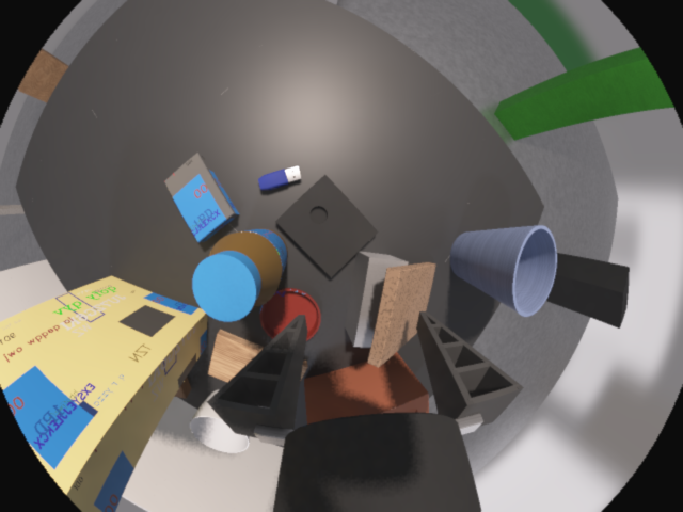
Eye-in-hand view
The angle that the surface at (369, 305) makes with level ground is 0 deg.
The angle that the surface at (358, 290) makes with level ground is 90 deg.
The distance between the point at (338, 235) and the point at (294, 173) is 68 mm.
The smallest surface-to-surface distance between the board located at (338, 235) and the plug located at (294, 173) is 12 mm.
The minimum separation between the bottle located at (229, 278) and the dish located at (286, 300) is 12 mm.
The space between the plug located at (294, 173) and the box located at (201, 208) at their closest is 29 mm.
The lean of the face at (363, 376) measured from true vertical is 0 deg.
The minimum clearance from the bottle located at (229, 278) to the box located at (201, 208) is 20 mm.
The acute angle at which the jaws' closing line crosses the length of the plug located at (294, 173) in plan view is 15 deg.
